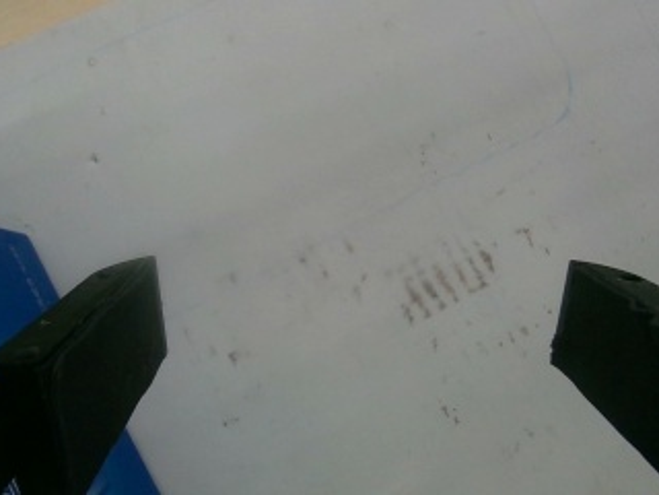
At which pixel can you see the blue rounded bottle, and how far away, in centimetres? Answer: no blue rounded bottle in this image
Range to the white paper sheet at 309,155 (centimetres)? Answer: 30.0
